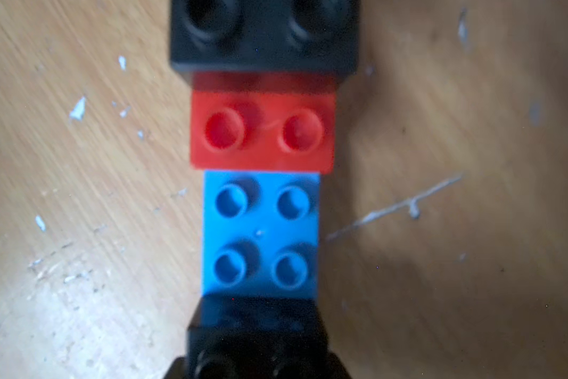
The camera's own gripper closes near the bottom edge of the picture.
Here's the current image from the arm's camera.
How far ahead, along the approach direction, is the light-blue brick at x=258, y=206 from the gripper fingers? Approx. 13 millimetres.
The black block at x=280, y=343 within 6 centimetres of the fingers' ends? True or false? True.
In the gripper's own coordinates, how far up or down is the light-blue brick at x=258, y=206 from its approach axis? Up: 41 millimetres.
